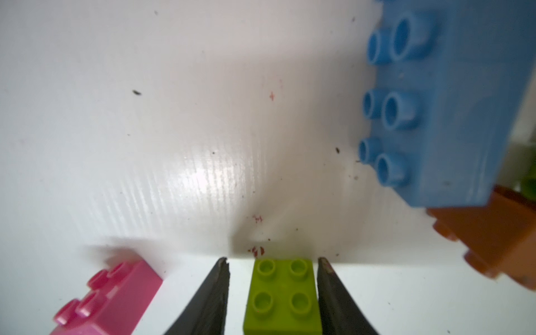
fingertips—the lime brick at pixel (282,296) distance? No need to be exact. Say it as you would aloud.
two centimetres
